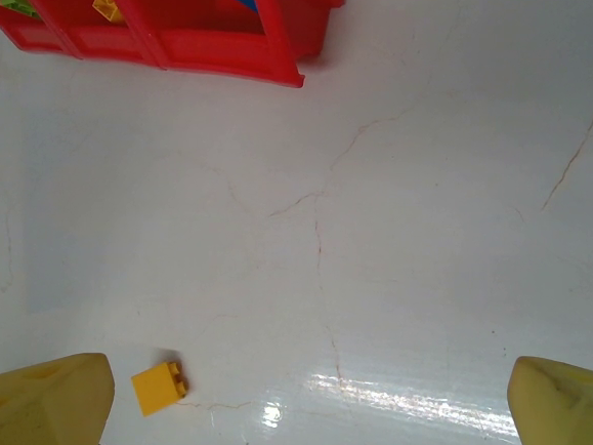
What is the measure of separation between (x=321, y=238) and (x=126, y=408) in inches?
10.48

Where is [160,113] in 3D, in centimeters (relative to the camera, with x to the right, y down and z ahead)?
(-11.3, -9.1, 33.8)

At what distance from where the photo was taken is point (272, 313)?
0.885 feet

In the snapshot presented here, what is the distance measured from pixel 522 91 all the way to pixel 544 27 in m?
0.03

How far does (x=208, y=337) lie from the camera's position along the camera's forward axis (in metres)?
0.30

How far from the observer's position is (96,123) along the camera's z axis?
39.4 centimetres

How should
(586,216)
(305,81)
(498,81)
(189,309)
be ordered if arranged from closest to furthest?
(586,216), (498,81), (305,81), (189,309)

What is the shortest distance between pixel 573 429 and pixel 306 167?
7.92 inches

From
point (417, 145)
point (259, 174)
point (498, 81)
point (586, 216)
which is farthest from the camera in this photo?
point (259, 174)

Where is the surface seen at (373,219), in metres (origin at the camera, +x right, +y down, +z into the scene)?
(0.044, -0.001, 0.228)

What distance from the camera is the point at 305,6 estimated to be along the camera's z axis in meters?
0.21

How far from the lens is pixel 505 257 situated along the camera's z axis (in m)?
0.19

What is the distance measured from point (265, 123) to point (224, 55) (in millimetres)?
50

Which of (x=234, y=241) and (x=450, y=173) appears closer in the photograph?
(x=450, y=173)

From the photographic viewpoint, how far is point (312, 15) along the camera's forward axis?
22.4 cm

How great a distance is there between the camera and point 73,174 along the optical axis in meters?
0.42

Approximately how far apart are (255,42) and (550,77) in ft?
0.48

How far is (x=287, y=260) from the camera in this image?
26.3 centimetres

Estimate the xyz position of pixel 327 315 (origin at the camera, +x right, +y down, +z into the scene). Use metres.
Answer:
(0.019, 0.057, 0.245)

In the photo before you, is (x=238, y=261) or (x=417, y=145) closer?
(x=417, y=145)

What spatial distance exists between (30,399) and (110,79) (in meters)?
0.37

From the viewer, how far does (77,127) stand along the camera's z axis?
41.6 centimetres

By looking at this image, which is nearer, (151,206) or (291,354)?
(291,354)
